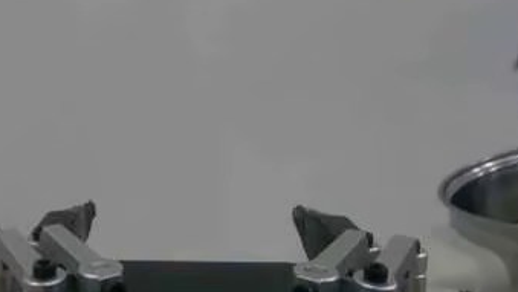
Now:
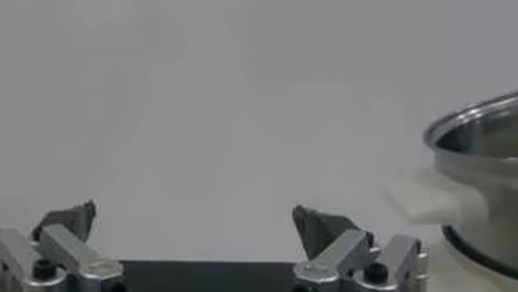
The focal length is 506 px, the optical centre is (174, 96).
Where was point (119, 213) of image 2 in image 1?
[122, 251]
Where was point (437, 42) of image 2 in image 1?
[448, 87]
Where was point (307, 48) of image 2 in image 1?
[317, 89]
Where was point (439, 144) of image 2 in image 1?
[454, 201]
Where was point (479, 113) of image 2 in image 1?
[494, 167]
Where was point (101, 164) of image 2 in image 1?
[105, 200]
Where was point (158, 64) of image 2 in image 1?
[165, 102]
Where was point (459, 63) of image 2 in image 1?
[470, 109]
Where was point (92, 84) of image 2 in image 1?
[98, 120]
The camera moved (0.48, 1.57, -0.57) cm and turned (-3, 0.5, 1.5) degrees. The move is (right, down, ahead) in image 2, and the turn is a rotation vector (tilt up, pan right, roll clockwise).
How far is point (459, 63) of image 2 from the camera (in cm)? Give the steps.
Same point in image 1: (470, 109)
Lens distortion: small
With the camera's turn undone = (470, 109) rotated by (3, -0.5, -1.5) degrees = (464, 75)
Parallax in y = 75 - 63 = 12 px
Pixels from centre = 75 - 96 = -21 px
Depth = (focal length × move down - pixels from centre × move ahead) / parallax = (506 × 1.57 - (-21) × (-0.57)) / 12 = (794.42 - 11.97) / 12 = 782.45 / 12 = 65.2 cm
